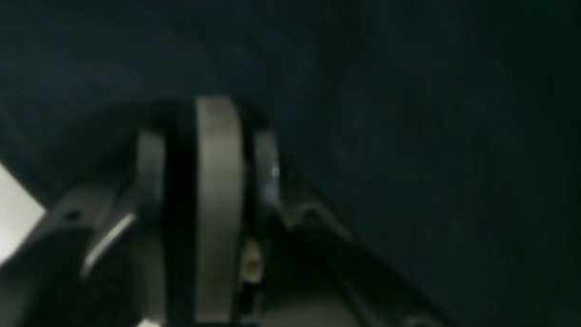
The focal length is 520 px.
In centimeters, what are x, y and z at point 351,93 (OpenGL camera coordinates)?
(1.6, 1.9, -14.6)

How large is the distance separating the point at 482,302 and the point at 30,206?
0.425 ft

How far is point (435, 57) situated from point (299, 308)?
0.09 meters

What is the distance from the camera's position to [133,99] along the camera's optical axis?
0.14 meters

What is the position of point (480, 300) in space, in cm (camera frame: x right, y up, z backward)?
(5.3, -4.0, -15.9)

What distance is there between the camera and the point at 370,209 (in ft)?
0.49

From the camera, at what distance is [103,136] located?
134mm

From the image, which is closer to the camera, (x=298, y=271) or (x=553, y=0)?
(x=298, y=271)

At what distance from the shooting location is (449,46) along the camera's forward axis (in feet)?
0.49

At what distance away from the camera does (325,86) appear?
14.4 centimetres

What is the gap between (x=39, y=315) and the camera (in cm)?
5.8

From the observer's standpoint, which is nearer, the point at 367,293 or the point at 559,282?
the point at 367,293

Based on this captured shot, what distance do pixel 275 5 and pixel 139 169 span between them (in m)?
0.07

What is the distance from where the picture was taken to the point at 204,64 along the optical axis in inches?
5.43

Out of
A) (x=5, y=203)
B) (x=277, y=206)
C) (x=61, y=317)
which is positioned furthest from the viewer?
(x=5, y=203)

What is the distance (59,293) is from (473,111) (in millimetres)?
124

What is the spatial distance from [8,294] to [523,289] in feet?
0.47

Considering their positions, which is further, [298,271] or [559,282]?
[559,282]

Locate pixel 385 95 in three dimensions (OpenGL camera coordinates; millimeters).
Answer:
(25, 19, -148)

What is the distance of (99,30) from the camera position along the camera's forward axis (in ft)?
0.43

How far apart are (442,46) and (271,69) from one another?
0.05 metres

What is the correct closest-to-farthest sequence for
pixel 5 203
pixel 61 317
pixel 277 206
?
pixel 61 317 < pixel 277 206 < pixel 5 203

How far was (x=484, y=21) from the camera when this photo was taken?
0.15m
